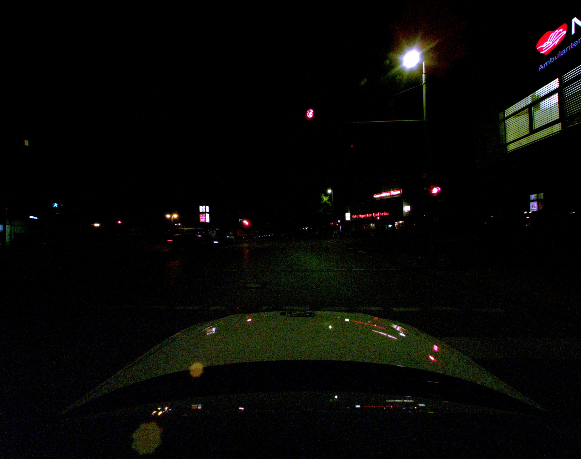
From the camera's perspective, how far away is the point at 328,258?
11.6 meters

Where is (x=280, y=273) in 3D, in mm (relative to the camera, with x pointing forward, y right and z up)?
(7653, -494, -1587)

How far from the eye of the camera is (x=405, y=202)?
108 feet

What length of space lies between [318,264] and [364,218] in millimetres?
30974

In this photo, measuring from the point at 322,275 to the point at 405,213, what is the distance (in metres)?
30.6

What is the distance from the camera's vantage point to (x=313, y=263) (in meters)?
9.78

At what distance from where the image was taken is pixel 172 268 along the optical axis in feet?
30.2

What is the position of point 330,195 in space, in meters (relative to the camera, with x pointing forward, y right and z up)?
(40.15, 6.57, 5.93)

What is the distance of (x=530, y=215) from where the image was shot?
13.5m

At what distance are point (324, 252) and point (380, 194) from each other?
25015 mm

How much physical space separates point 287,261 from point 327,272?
3282mm

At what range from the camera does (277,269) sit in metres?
8.45

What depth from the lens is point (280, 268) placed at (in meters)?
8.68

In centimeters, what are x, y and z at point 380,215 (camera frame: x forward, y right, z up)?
(3054, 1202, 170)

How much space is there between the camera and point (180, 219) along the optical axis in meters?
30.0

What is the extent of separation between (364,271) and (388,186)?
101ft

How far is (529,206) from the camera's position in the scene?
1349 cm
